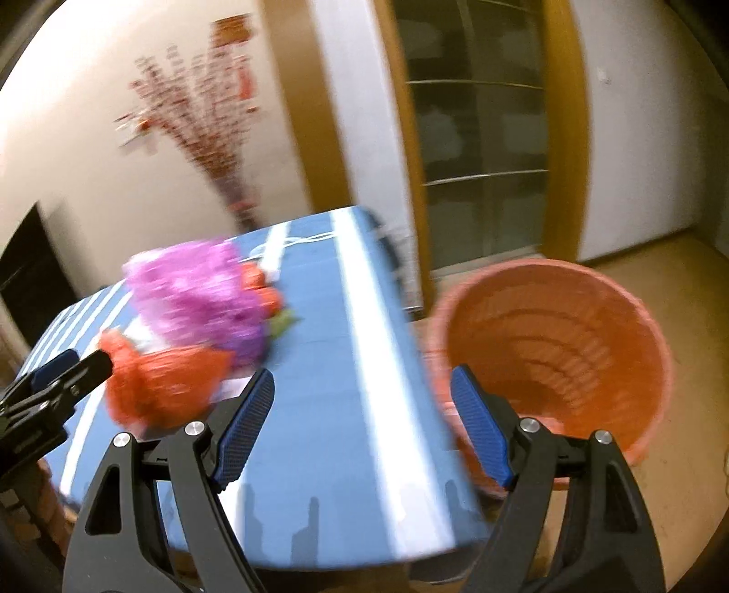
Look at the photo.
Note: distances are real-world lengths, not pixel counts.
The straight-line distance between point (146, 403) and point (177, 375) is 0.044 meters.
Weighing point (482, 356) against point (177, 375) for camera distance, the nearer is point (177, 375).
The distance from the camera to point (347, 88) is 0.746 meters.
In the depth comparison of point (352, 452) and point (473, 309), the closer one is point (352, 452).
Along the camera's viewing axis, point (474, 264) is 1.579 meters out.
